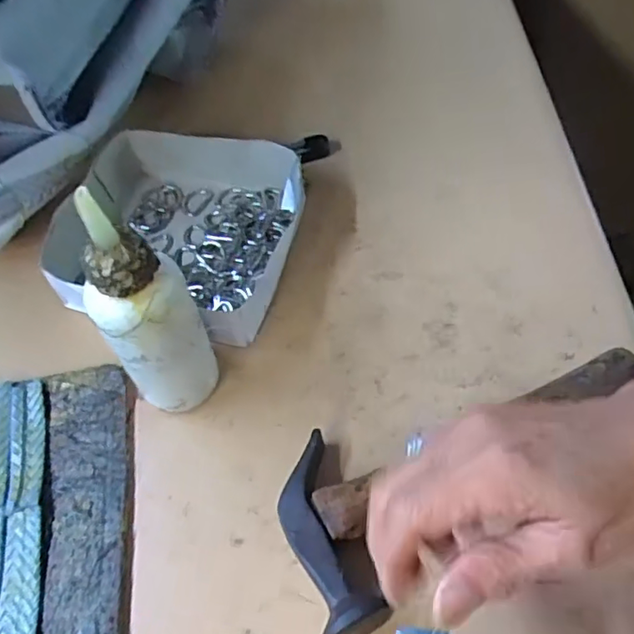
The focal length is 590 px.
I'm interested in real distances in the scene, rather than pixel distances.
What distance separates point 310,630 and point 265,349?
0.15 m

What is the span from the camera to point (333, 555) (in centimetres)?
26.7

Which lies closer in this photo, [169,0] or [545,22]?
[169,0]

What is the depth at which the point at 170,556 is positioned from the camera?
0.948 ft

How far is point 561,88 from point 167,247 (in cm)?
75.7

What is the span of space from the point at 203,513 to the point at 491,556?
16.0 cm

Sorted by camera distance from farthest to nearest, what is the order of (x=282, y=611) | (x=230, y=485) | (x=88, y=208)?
(x=230, y=485)
(x=282, y=611)
(x=88, y=208)

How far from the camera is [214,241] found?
0.39 metres

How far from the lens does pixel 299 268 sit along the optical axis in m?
0.39

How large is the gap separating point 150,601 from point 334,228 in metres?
0.25

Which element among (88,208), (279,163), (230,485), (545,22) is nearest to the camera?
(88,208)

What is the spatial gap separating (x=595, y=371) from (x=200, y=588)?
225 millimetres

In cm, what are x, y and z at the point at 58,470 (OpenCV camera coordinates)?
(-14.0, 8.3, 31.6)

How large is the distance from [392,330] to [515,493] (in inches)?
7.01

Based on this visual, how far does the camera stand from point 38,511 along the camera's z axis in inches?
11.69

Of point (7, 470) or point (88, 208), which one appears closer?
point (88, 208)

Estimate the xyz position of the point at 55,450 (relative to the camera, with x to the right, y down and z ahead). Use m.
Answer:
(-0.145, 0.074, 0.323)

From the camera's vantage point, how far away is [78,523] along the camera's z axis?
29.7cm

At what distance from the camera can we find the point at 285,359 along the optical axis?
0.35 metres

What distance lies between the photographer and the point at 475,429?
0.21 metres

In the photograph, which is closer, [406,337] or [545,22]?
[406,337]

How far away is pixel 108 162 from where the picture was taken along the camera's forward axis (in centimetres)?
40.2

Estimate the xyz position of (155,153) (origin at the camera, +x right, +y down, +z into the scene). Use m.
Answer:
(-0.114, -0.115, 0.418)
